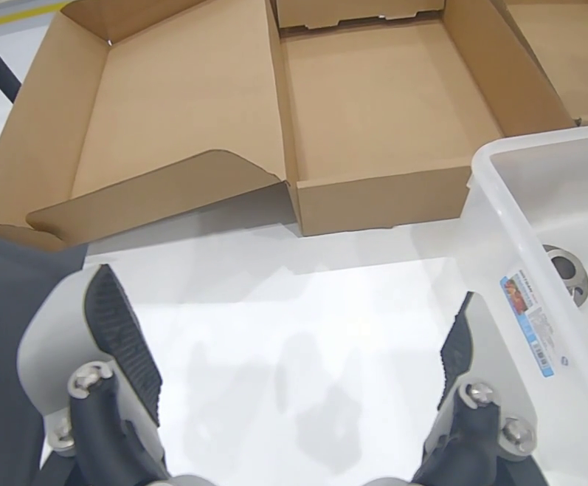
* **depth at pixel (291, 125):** 368 mm
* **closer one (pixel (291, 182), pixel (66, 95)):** pixel (291, 182)
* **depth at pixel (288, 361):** 254 mm
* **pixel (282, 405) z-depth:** 240 mm
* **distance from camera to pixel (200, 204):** 259 mm
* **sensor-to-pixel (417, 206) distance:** 284 mm
